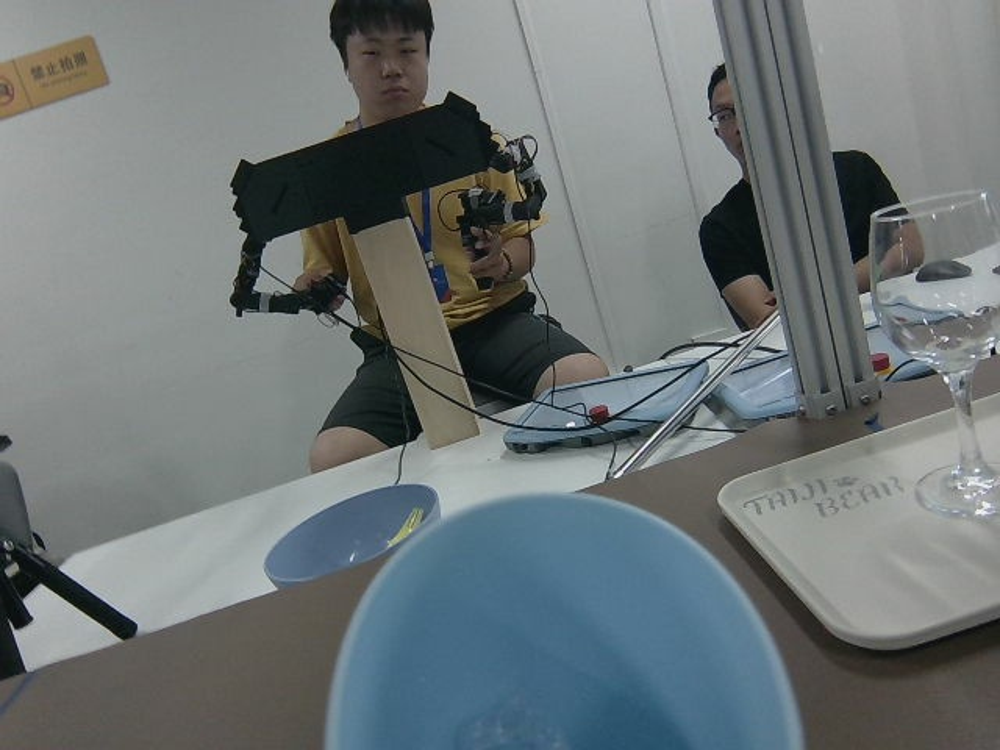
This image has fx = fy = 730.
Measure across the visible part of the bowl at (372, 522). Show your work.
Physical span ≈ 19.6 cm
Opposite edges: (264, 566), (437, 497)
Apparent span = √((437 - 264)² + (566 - 497)²) = 186 px
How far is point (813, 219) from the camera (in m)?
0.609
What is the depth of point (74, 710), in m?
0.588
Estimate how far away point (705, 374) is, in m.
1.113
